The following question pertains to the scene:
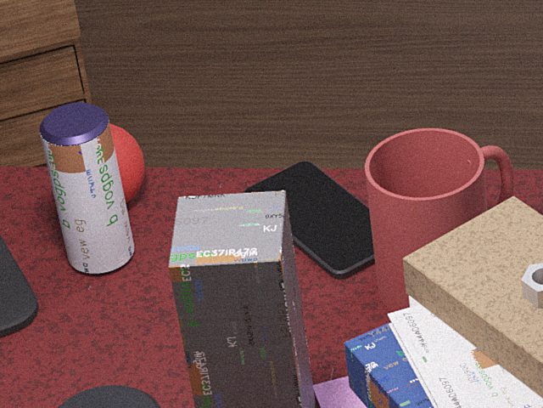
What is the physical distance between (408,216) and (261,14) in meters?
1.777

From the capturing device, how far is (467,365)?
1279 millimetres

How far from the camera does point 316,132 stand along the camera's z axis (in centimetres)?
296.5

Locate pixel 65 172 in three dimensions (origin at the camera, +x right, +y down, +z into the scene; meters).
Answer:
(-0.155, -0.024, 1.563)

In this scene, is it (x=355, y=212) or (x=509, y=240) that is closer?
(x=509, y=240)

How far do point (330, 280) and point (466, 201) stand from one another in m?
0.155

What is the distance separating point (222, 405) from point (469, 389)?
7.89 inches

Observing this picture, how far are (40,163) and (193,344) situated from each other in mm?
1638

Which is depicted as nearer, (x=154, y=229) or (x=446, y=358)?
(x=446, y=358)

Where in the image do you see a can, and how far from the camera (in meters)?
[87, 188], 1.571 meters

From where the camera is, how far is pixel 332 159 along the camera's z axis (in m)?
2.910

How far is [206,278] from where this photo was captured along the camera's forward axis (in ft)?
4.335

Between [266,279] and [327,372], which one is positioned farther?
[327,372]

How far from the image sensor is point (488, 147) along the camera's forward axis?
1535 millimetres

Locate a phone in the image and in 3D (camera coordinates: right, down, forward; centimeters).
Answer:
[324,218], at (4.2, 1.2, 163.7)

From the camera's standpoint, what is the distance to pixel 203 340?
1.354 m

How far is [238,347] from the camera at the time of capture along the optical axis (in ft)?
4.450

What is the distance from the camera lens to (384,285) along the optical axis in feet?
5.069

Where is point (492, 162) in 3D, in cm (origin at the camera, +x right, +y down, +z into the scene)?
(30.6, -5.7, 286.1)
